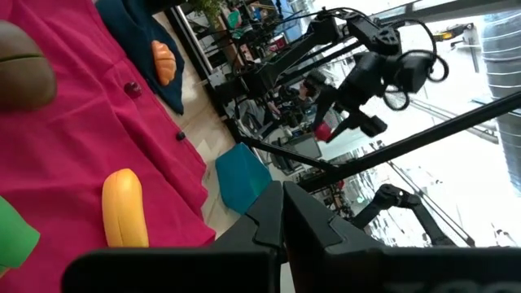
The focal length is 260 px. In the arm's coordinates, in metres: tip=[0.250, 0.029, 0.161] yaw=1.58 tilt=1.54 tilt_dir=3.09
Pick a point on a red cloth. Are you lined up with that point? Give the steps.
Red cloth: pixel (102, 133)
Going straight down, the gripper lands: below the picture
Gap right in the picture ≈ -0.050 m
Gap up in the picture ≈ 0.164 m
Picture right, in the arm's axes = (cos(yaw), sin(yaw)) = (cos(1.58), sin(1.58)) = (-0.009, 1.000)
Picture up, in the arm's axes = (-sin(yaw), cos(yaw)) = (-1.000, -0.009)
Move = gap right × picture right + gap up × picture up = -0.050 × (-0.009, 1.000) + 0.164 × (-1.000, -0.009) = (-0.164, -0.051) m
Target = tip + move = (0.250, 0.029) + (-0.164, -0.051) = (0.086, -0.022) m
Distance to move = √((-0.164)² + (-0.051)²) = 0.172 m
Lined up (within 0.02 m)? 0.172 ≥ 0.02, so no
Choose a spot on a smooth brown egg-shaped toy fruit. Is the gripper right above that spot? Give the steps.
Smooth brown egg-shaped toy fruit: pixel (28, 77)
Going straight down, the gripper lands: below the picture
Gap right in the picture ≈ -0.109 m
Gap up in the picture ≈ 0.096 m
Picture right, in the arm's axes = (cos(yaw), sin(yaw)) = (cos(1.58), sin(1.58)) = (-0.009, 1.000)
Picture up, in the arm's axes = (-sin(yaw), cos(yaw)) = (-1.000, -0.009)
Move = gap right × picture right + gap up × picture up = -0.109 × (-0.009, 1.000) + 0.096 × (-1.000, -0.009) = (-0.095, -0.110) m
Target = tip + move = (0.250, 0.029) + (-0.095, -0.110) = (0.155, -0.081) m
Distance to move = √((-0.095)² + (-0.110)²) = 0.145 m
Lined up (within 0.02 m)? 0.145 ≥ 0.02, so no
